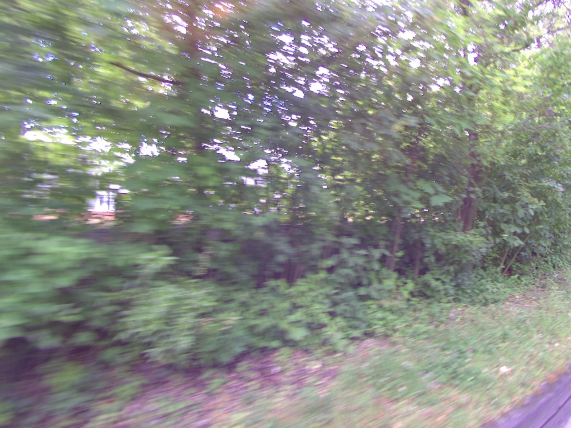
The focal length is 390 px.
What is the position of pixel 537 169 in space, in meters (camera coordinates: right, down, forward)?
(4.70, -0.80, 7.05)

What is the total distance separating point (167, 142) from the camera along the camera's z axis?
3090 mm

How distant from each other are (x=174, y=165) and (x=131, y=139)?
1.50ft

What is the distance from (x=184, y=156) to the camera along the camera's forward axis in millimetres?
3002

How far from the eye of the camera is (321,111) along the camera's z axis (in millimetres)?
3326

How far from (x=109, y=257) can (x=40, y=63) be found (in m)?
1.20

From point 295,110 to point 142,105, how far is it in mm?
1170

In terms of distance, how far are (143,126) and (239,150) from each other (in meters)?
0.68

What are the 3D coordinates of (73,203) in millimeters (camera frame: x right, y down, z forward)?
(-1474, -74, 2797)

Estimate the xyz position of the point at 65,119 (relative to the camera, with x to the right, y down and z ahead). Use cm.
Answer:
(-128, -53, 233)

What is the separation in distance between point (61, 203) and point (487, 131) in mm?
5995

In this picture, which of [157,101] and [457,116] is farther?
[457,116]

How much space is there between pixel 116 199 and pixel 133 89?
0.86 meters

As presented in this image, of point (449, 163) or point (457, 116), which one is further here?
point (449, 163)

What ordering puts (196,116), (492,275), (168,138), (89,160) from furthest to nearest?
(492,275) > (89,160) > (196,116) > (168,138)

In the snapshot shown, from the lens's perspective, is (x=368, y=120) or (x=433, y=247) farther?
(x=433, y=247)

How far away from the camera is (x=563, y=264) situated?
947cm

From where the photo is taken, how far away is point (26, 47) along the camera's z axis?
2155 millimetres

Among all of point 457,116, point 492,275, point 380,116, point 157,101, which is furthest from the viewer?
point 492,275

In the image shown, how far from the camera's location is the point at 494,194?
21.4 feet

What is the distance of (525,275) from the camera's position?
719 centimetres

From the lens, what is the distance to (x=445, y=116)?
160 inches

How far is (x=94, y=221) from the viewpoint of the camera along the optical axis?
9.71 ft
